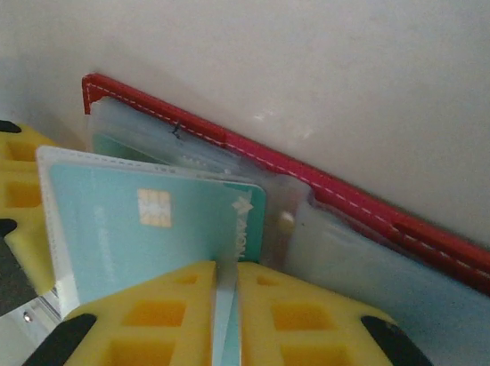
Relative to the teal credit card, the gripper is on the right.
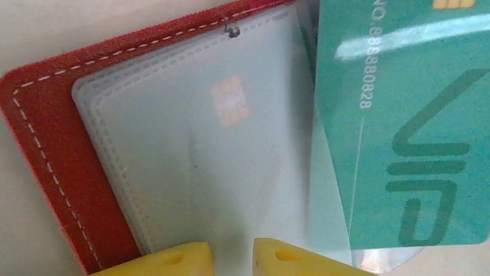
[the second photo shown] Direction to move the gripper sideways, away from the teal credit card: left.
